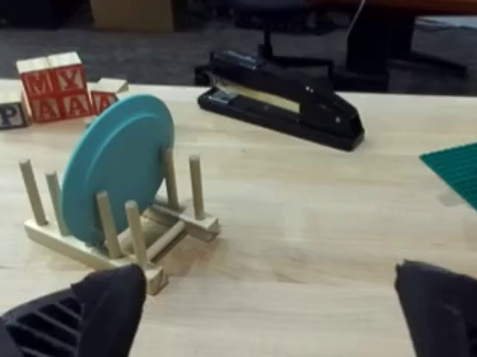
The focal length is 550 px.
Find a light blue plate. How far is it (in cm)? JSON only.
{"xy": [114, 167], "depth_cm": 36.4}
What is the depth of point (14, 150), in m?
0.537
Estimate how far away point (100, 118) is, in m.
0.343
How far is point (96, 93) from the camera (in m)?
0.570
